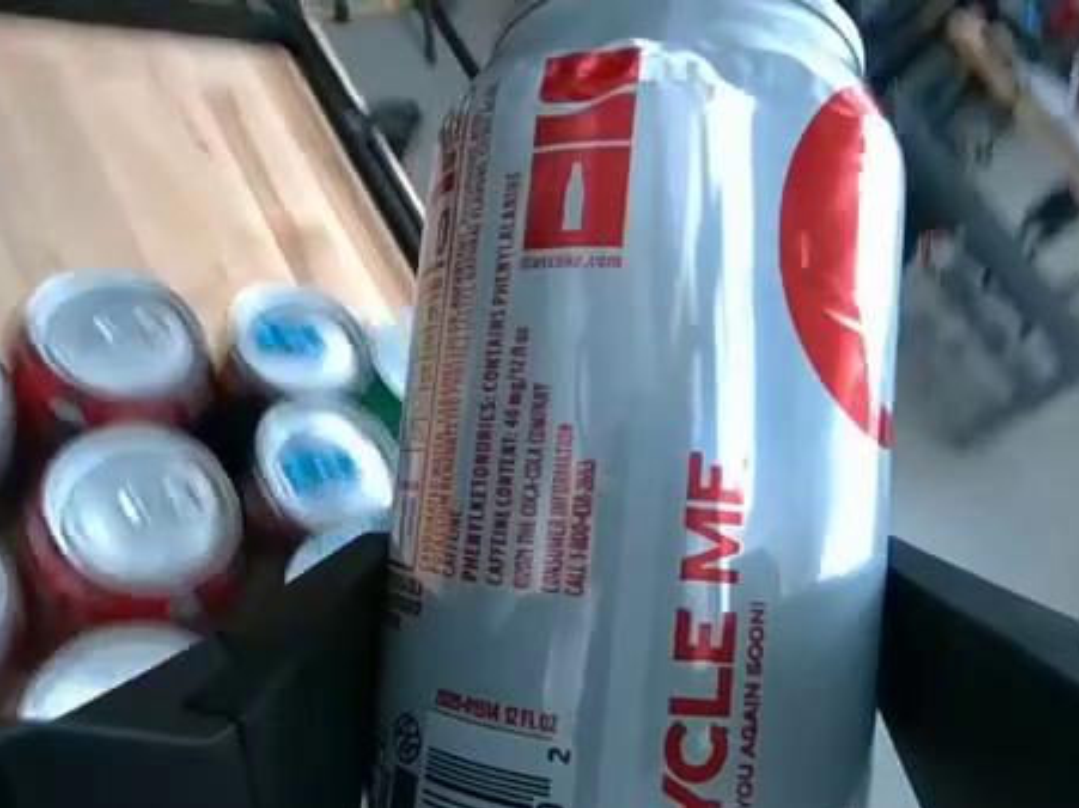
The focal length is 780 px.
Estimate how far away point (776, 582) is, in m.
0.08
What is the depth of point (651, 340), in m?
0.08
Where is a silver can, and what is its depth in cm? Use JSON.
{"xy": [649, 431], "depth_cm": 7.5}
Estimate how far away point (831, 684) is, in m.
0.08
